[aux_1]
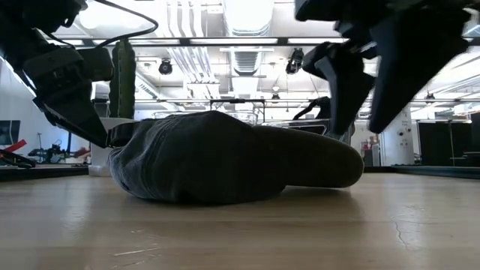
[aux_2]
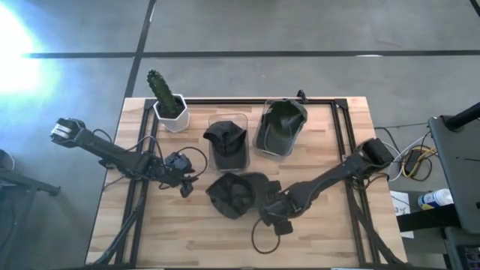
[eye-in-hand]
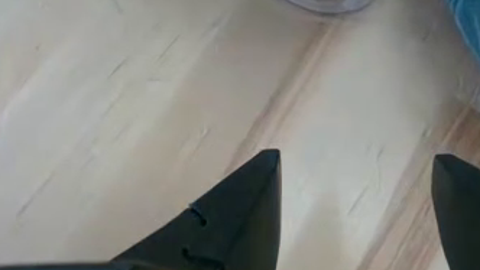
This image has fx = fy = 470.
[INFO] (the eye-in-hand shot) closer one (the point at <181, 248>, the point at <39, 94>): point at <181, 248>
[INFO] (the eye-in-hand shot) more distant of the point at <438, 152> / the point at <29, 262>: point at <438, 152>
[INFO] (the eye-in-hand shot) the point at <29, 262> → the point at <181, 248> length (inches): 5.0
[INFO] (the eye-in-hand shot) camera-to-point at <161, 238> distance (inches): 2.7
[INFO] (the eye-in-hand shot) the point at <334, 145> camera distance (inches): 7.8
